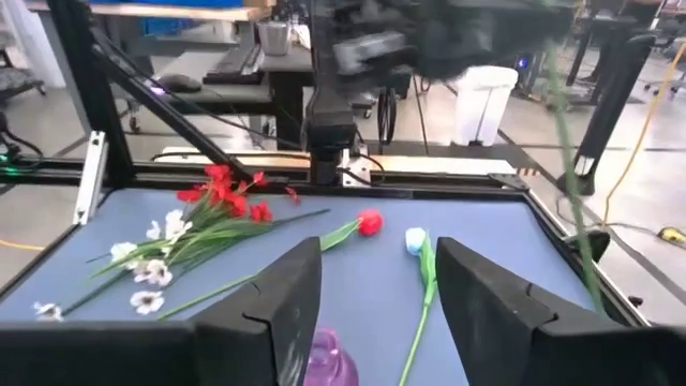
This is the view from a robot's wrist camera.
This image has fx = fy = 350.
Query: Tool frame: the green stem at pixel (187, 306)'s up/down offset from the tool axis?
Result: down: 0.208 m
Query: gripper pushed 0.4 m where it points... still short of the green stem at pixel (187, 306)? Yes or no?
Result: no
Query: Find the left/right offset of the green stem at pixel (187, 306) relative to the tips of the gripper.
Result: left: 0.199 m
